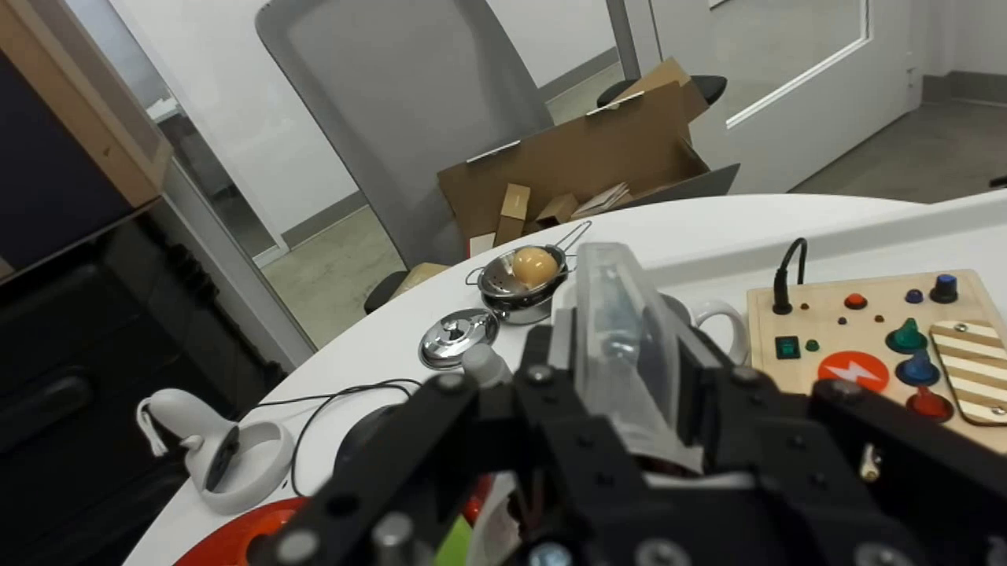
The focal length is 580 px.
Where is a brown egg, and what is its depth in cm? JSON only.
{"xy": [536, 268], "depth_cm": 63.7}
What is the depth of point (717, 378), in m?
0.129
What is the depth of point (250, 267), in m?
1.300
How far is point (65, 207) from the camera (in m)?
0.690
